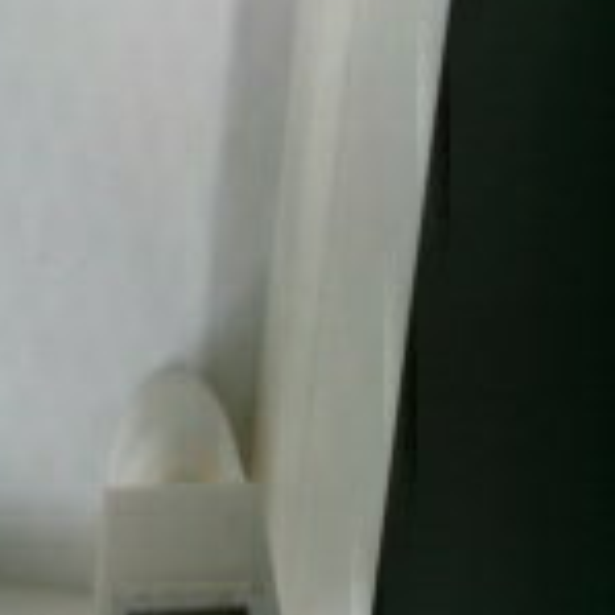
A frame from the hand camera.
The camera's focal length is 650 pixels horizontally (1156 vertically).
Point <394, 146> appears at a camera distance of 14cm.
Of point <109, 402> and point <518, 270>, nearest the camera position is point <109, 402>.
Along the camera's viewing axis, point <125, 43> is 15cm out.
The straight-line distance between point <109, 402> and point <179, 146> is 4cm.
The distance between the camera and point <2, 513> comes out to 15cm.
